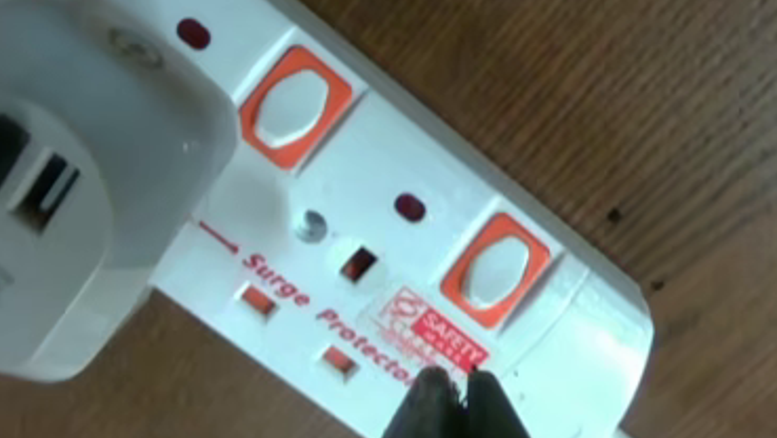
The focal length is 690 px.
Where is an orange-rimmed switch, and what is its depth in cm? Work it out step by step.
Pixel: (491, 279)
Edge pixels: (463, 311), (528, 231)
Apparent span = √((528 - 463)² + (311 - 231)²) = 103 px
Actual span ≈ 2.2 cm
Depth = focal length · actual span / apparent span = 690 · 2.2 / 103 = 14.7 cm
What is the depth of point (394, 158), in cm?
14.4
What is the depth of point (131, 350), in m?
0.19
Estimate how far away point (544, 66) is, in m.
0.16
